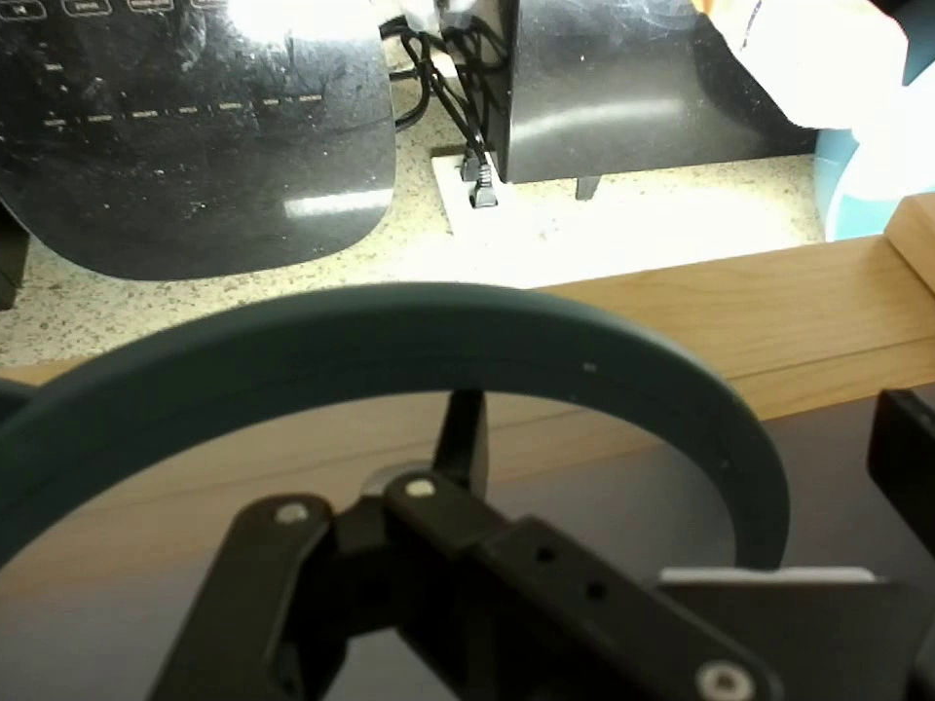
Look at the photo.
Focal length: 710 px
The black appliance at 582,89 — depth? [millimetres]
roughly 545mm
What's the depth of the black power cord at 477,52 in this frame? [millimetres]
roughly 606mm
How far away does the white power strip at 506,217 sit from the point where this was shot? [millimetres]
roughly 667mm
